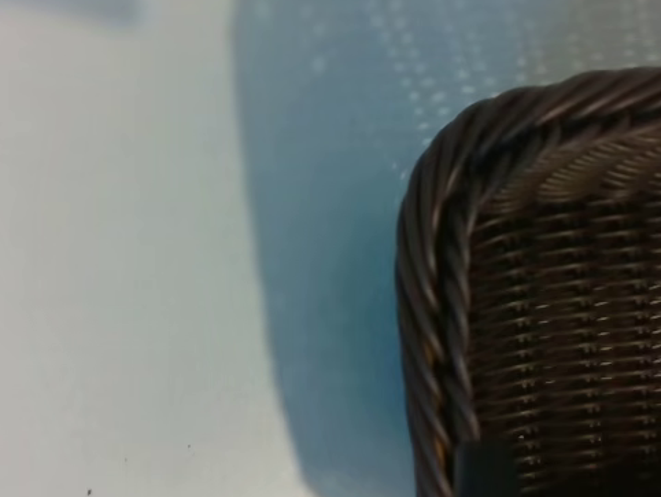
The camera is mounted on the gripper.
The spot at (255, 323) sits 8.6 in from the camera.
The spot at (59, 4) sits 7.4 in from the camera.
The spot at (198, 448) sits 8.8 in from the camera.
